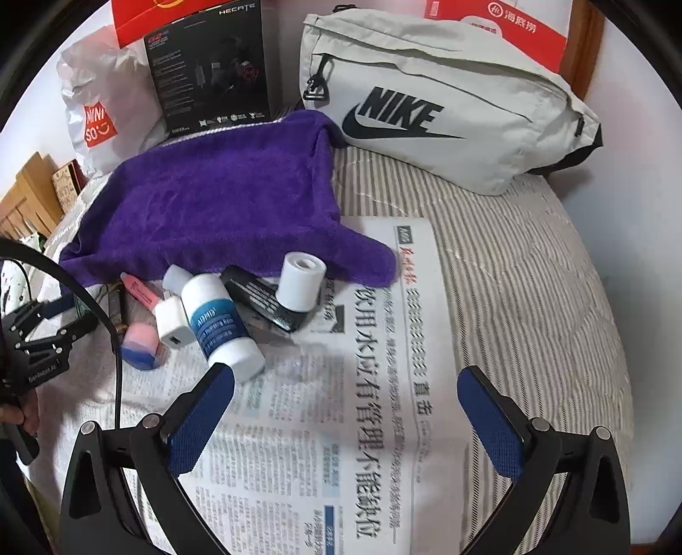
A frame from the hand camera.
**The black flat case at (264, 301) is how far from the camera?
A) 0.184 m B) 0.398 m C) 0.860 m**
A)

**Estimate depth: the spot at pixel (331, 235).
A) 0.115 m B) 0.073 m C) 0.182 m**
C)

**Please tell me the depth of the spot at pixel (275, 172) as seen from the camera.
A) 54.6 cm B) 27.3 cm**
B)

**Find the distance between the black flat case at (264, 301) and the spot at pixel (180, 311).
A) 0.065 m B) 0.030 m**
A)

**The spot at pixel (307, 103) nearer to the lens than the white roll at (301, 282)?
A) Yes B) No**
B)

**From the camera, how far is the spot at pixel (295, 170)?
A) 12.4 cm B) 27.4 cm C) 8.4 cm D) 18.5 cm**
B)

